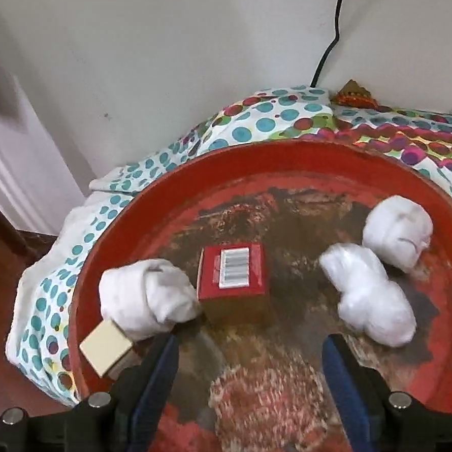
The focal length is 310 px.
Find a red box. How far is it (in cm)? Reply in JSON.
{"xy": [233, 279], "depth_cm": 20.0}
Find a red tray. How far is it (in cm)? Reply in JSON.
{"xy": [295, 196], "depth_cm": 30.6}
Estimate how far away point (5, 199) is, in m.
1.078
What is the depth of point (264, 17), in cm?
36.1
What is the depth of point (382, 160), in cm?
27.2
